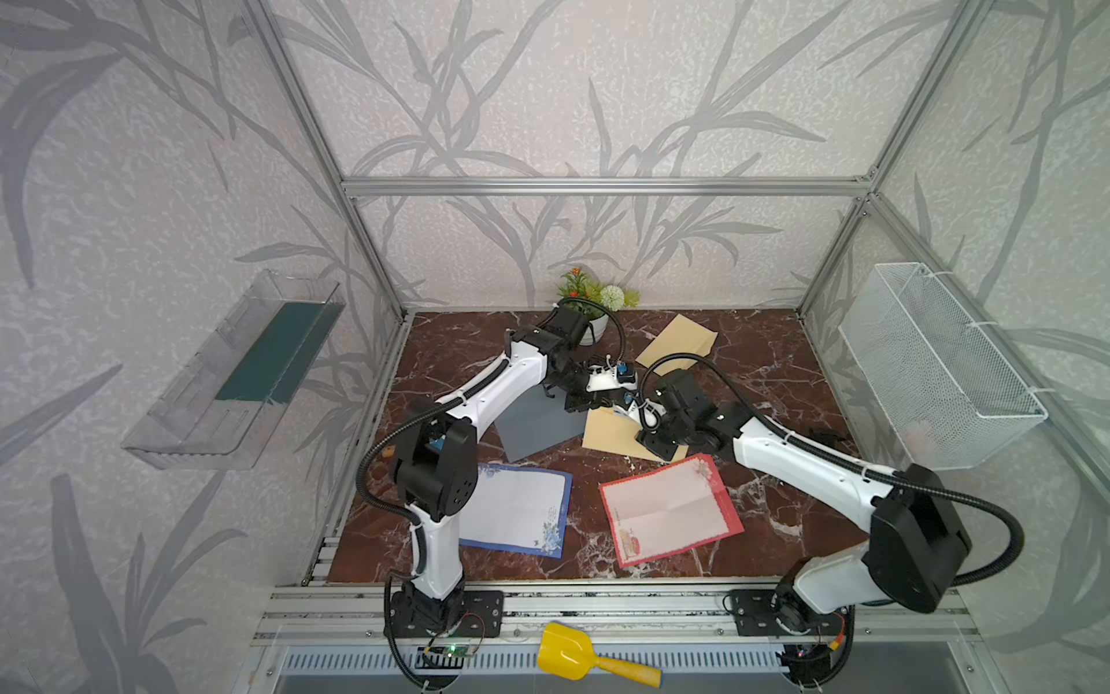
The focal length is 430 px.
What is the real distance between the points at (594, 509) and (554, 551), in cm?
11.1
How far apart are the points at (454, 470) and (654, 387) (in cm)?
33.4
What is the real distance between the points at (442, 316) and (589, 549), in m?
0.751
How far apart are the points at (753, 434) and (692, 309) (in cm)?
71.1
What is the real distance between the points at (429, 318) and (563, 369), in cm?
66.3
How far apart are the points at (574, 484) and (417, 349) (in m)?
0.569
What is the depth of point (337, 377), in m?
0.985
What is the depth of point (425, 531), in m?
0.556
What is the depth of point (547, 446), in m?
0.958
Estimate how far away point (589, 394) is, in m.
0.775
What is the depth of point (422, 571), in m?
0.597
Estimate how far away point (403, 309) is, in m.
1.253
